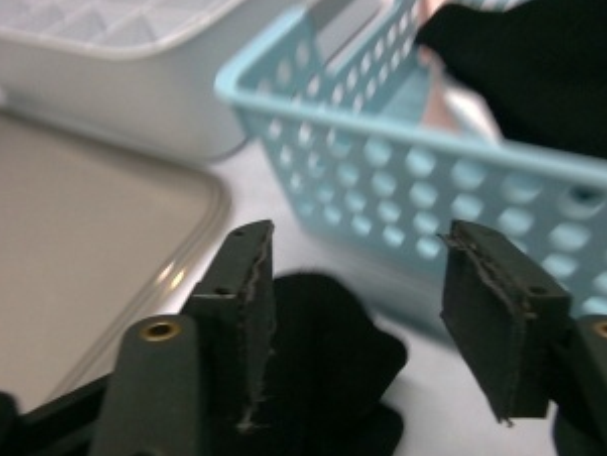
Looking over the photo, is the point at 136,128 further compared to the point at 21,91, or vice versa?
the point at 21,91

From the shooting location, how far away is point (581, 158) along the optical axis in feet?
0.570

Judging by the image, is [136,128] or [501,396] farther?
[136,128]

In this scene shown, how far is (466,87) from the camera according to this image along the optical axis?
0.659 ft

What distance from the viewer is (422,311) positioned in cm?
17.6

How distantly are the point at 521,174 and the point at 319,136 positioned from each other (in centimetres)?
6.7

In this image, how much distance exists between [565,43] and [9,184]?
344 millimetres

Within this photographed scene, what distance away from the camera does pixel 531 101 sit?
0.605ft

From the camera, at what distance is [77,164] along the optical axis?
305 millimetres

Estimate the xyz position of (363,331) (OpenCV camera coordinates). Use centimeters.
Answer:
(2.4, 4.0, 17.0)

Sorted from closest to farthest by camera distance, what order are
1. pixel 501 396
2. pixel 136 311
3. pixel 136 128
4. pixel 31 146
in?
pixel 501 396 < pixel 136 311 < pixel 136 128 < pixel 31 146

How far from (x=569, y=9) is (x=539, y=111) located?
0.173ft

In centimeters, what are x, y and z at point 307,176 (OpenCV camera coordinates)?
(0.2, -2.1, 17.7)

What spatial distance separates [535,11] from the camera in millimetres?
196

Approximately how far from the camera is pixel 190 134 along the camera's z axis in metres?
0.252

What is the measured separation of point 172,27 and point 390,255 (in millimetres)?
228

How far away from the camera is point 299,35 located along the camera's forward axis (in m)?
0.191

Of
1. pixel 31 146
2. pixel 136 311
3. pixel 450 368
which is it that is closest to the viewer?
pixel 450 368

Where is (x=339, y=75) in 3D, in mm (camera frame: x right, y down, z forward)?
(19, -77, 219)

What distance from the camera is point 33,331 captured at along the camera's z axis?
0.218 m

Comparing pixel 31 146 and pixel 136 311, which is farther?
pixel 31 146

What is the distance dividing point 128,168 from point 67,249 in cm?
6.5

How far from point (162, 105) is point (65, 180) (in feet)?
0.342
